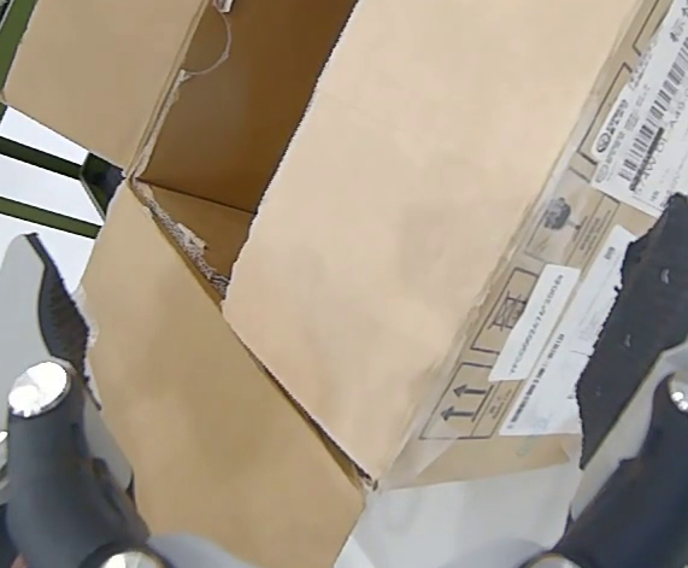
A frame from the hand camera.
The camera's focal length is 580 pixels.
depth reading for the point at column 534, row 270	197mm
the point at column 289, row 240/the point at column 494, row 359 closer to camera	the point at column 494, row 359
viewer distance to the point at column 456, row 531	369mm
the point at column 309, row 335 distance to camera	239mm
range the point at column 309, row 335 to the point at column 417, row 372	55mm
